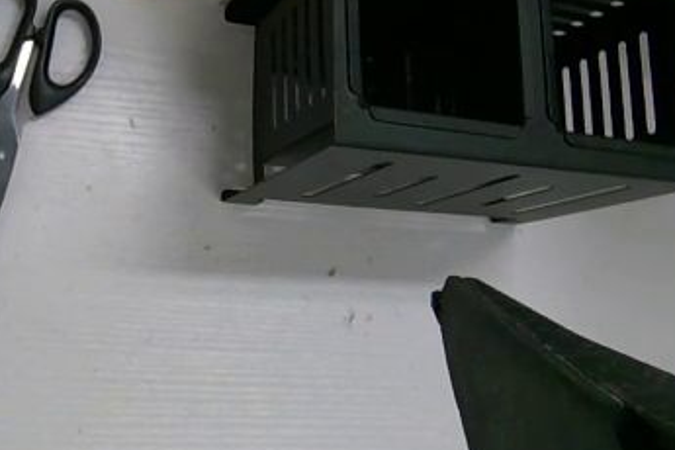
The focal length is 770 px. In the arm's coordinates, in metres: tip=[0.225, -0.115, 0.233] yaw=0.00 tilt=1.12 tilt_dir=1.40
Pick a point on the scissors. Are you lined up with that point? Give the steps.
Scissors: at (20, 89)
Where the gripper would land, going straight down: (66, 336)
Offset right in the image ≈ -0.027 m
Offset up in the image ≈ 0.116 m
Image right, in the arm's axes = (cos(yaw), sin(yaw)) = (cos(0.00), sin(0.00)) = (1.000, 0.000)
Image up, in the arm's axes = (-sin(yaw), cos(yaw)) = (0.000, 1.000)
Move = offset right × image right + offset up × image up = -0.027 × (1.000, 0.000) + 0.116 × (0.000, 1.000) = (-0.027, 0.116) m
New position = tip + move = (0.225, -0.115) + (-0.027, 0.116) = (0.198, 0.001) m
Distance to move = √((-0.027)² + 0.116²) = 0.119 m
Lined up (within 0.02 m)? 0.119 ≥ 0.02, so no
